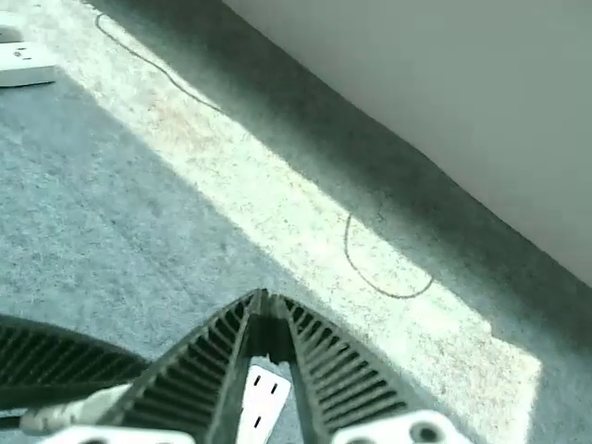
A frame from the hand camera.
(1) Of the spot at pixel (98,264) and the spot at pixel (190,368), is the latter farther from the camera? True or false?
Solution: false
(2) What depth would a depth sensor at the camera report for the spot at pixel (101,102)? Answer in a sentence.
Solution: The spot at pixel (101,102) sits about 33.3 centimeters away.
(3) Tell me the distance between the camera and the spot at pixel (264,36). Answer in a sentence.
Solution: The camera is 44.2 centimeters from the spot at pixel (264,36).
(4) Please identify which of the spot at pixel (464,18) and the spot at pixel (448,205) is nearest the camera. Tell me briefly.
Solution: The spot at pixel (464,18), by the look of it.
